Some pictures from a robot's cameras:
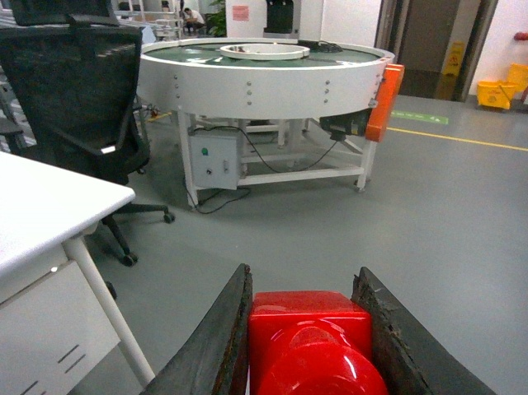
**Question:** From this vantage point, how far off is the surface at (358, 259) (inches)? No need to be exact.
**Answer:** 65 in

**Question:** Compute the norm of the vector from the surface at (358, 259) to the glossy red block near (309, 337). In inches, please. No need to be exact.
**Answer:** 66 in

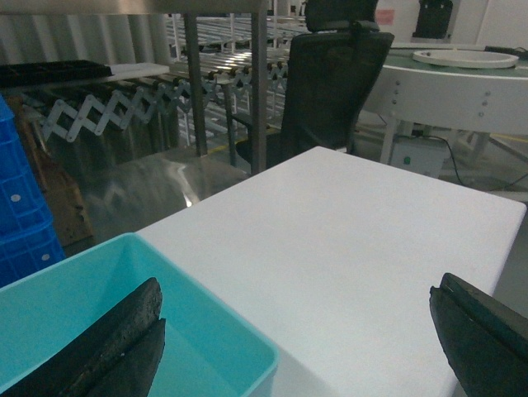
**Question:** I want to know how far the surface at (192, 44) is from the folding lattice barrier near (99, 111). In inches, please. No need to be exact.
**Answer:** 19 in

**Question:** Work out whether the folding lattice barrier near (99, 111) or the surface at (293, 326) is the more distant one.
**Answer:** the folding lattice barrier near (99, 111)

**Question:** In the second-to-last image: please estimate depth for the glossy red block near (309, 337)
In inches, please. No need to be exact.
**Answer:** 3 in

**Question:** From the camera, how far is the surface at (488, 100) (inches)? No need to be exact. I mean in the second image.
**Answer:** 57 in

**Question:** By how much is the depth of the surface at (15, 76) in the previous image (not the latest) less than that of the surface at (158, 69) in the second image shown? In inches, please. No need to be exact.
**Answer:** 22 in

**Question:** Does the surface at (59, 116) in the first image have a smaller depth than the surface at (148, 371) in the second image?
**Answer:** no

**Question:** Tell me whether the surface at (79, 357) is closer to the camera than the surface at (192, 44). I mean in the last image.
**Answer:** yes

